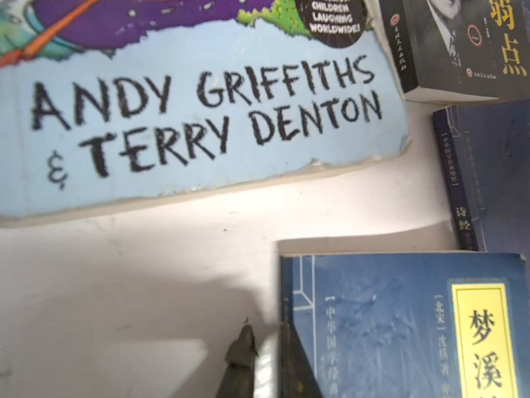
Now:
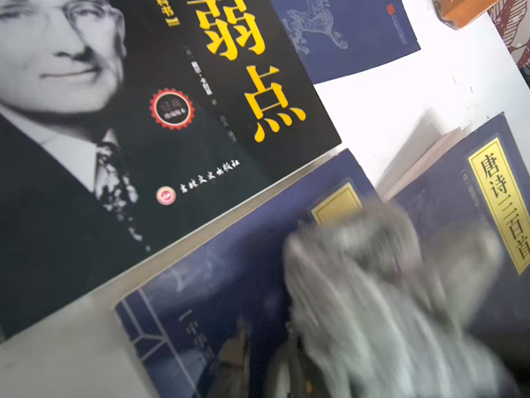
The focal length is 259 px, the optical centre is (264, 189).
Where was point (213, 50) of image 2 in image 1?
[492, 16]
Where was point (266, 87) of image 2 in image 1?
[511, 49]
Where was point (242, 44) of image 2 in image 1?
[504, 20]
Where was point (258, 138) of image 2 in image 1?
[504, 72]
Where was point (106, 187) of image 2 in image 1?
[452, 53]
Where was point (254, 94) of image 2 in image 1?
[505, 49]
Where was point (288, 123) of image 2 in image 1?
[518, 73]
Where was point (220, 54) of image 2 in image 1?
[494, 20]
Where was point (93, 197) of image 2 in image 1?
[448, 55]
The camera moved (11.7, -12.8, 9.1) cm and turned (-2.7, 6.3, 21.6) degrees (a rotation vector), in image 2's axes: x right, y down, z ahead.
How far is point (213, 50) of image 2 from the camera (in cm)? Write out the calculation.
Match in image 1: (492, 16)
Lens distortion: small, but non-square pixels can throw off triangulation
Depth by eye ≈ 11.7 cm
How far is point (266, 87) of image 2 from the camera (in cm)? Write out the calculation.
Match in image 1: (511, 49)
Lens distortion: small, but non-square pixels can throw off triangulation
Depth by eye ≈ 12.4 cm
